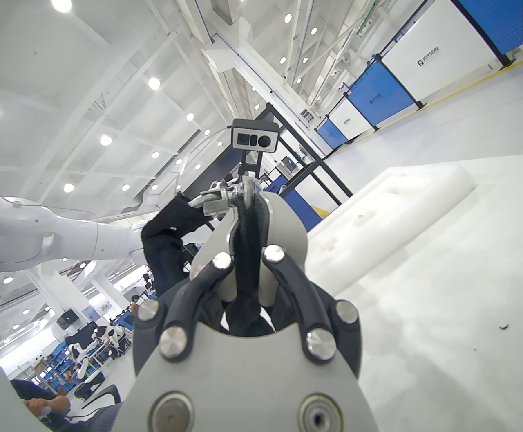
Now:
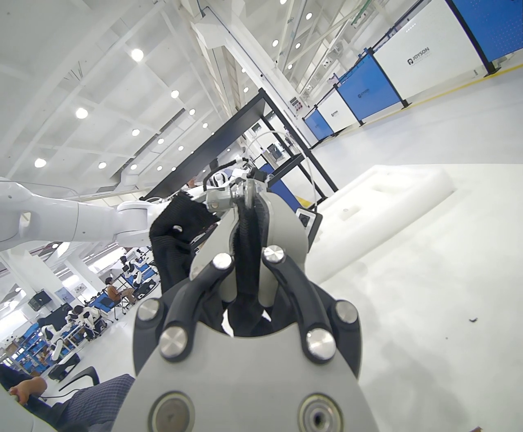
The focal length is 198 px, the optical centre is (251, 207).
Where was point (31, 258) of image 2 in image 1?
[60, 278]
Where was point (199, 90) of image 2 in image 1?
[213, 111]
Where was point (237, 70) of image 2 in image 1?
[248, 90]
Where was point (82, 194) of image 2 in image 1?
[108, 215]
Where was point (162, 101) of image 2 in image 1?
[179, 124]
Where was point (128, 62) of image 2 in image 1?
[147, 91]
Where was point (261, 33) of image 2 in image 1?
[268, 52]
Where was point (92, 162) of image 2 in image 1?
[116, 185]
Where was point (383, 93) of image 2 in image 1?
[396, 96]
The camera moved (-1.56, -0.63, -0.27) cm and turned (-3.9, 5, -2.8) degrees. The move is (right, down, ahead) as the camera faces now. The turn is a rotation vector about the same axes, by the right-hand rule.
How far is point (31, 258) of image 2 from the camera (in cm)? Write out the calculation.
Match in image 1: (60, 278)
Lens distortion: too large to triangulate
Depth ≈ 424.1 cm
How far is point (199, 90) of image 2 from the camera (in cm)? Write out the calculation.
Match in image 1: (213, 111)
Lens distortion: small
With the camera's turn undone = (213, 111) rotated by (3.9, -5, 2.8) degrees = (198, 89)
Parallax in x = 198 - 199 = -1 px, too small to triangulate
Depth ≈ 565.8 cm
